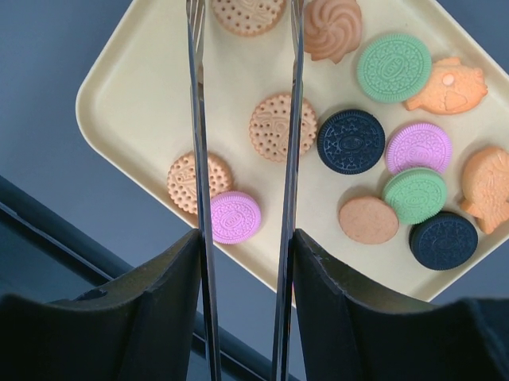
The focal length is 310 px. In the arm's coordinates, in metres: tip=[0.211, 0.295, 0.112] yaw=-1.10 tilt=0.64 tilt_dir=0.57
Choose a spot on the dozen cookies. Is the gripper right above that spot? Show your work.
Dozen cookies: at (351, 141)
Spot straight below the gripper: (257, 190)
Error right in the image ~ 0.064 m
Error up in the image ~ 0.040 m
Image right, in the arm's axes = (cos(yaw), sin(yaw)) = (cos(-1.10), sin(-1.10)) = (0.454, -0.891)
Image up, in the arm's axes = (-sin(yaw), cos(yaw)) = (0.891, 0.454)
Move = error right * image right + error up * image up = 0.064 * (0.454, -0.891) + 0.040 * (0.891, 0.454) = (0.065, -0.039) m
Goal = tip + move = (0.211, 0.295) + (0.065, -0.039) = (0.276, 0.256) m
Length of the move = sqrt(0.065**2 + (-0.039)**2) = 0.076 m
Lined up (within 0.02 m)? 0.076 >= 0.02, so no
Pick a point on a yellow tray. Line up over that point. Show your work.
Yellow tray: at (135, 87)
Spot straight below the gripper: (257, 190)
Error right in the image ~ -0.090 m
Error up in the image ~ 0.076 m
Image right, in the arm's axes = (cos(yaw), sin(yaw)) = (cos(-1.10), sin(-1.10)) = (0.454, -0.891)
Image up, in the arm's axes = (-sin(yaw), cos(yaw)) = (0.891, 0.454)
Move = error right * image right + error up * image up = -0.090 * (0.454, -0.891) + 0.076 * (0.891, 0.454) = (0.027, 0.115) m
Goal = tip + move = (0.211, 0.295) + (0.027, 0.115) = (0.238, 0.410) m
Length of the move = sqrt(0.027**2 + 0.115**2) = 0.118 m
Lined up already (within 0.02 m)? 0.118 >= 0.02, so no
